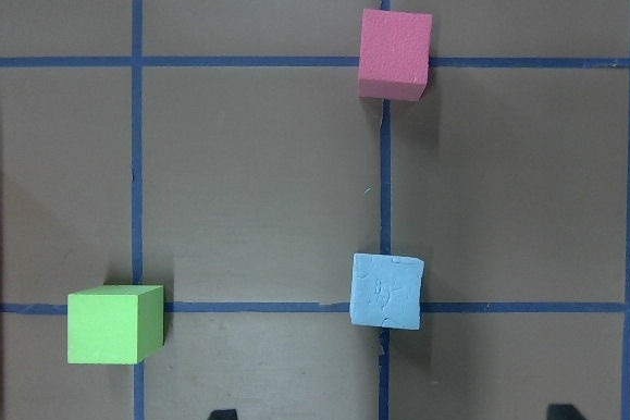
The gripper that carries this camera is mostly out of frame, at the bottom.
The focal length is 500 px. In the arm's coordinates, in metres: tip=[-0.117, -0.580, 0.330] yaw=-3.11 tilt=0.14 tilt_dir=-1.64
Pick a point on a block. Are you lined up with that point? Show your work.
Block: pixel (394, 50)
Spot straight below the gripper: (363, 312)
Gap right in the picture: about 0.031 m
Gap up in the picture: about 0.222 m
Picture right, in the arm's axes = (cos(yaw), sin(yaw)) = (cos(-3.11), sin(-3.11)) = (-1.000, -0.032)
Picture up, in the arm's axes = (-sin(yaw), cos(yaw)) = (0.032, -1.000)
Move = gap right * picture right + gap up * picture up = 0.031 * (-1.000, -0.032) + 0.222 * (0.032, -1.000) = (-0.024, -0.223) m
Goal = tip + move = (-0.117, -0.580) + (-0.024, -0.223) = (-0.141, -0.803) m
Distance to move = sqrt((-0.024)^2 + (-0.223)^2) = 0.224 m
Lined up (within 0.02 m)? 0.224 >= 0.02, so no
